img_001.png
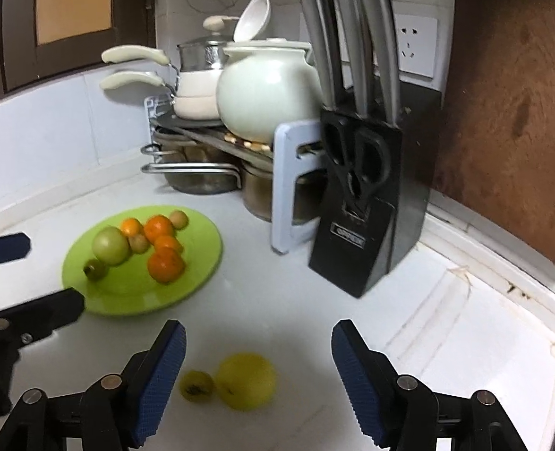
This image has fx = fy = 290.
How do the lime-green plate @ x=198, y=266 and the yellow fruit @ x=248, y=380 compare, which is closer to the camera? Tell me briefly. That would be the yellow fruit.
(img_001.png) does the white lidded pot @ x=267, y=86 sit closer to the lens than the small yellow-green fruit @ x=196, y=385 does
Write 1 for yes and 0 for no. 0
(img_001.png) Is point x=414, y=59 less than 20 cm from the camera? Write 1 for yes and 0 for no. 0
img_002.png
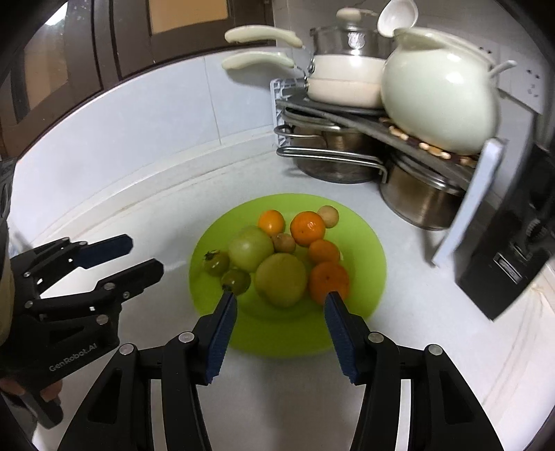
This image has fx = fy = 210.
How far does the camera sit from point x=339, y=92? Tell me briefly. Estimated at 25.2 cm.
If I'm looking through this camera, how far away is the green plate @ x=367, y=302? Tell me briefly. The camera is 18.5 cm from the green plate @ x=367, y=302.
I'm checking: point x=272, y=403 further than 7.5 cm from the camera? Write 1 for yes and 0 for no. 1
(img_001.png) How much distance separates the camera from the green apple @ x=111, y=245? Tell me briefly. The depth is 31.8 cm.
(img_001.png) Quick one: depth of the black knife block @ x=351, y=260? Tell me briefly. Roughly 31.1 cm.
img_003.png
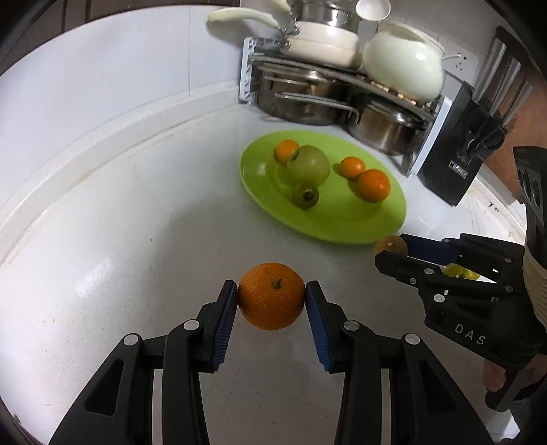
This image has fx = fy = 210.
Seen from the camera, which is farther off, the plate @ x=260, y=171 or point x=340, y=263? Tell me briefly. Farther: the plate @ x=260, y=171
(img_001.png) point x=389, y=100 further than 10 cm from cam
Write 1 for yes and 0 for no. 1
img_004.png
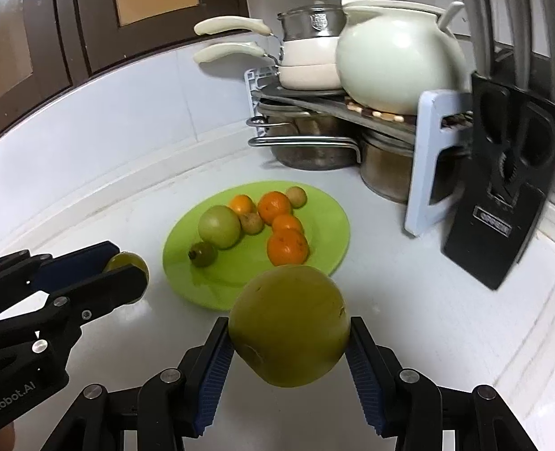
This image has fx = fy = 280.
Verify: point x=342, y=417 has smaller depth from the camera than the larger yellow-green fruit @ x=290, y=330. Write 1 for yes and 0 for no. 0
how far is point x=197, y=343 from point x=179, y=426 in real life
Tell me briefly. 18.8 cm
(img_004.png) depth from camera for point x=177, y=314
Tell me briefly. Somewhere near 26.2 cm.
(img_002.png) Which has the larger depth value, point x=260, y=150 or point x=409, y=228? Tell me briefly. That would be point x=260, y=150.
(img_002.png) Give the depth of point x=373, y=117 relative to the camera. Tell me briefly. 24.4 cm from the camera.
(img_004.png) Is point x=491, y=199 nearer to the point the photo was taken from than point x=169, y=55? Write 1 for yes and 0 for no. 1
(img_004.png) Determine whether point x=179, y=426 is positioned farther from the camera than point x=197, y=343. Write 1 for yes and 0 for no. 0
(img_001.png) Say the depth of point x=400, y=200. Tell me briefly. Close to 26.0 cm.
